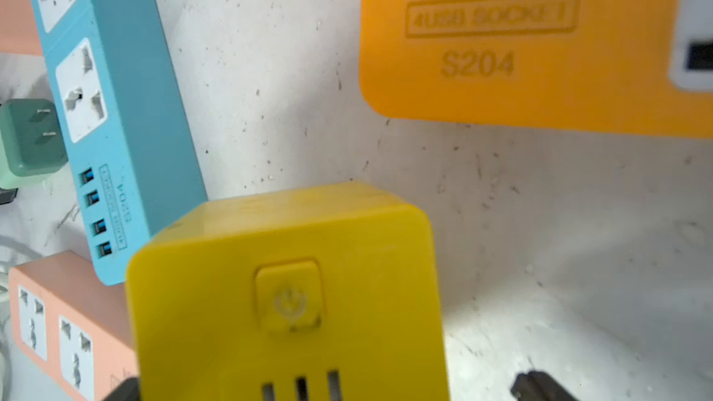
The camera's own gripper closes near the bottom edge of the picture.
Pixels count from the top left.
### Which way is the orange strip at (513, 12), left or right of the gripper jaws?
right

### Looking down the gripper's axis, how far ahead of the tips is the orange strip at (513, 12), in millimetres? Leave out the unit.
24

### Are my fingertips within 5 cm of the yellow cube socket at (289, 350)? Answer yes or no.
yes

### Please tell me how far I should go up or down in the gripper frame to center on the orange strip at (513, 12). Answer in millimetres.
up by 76

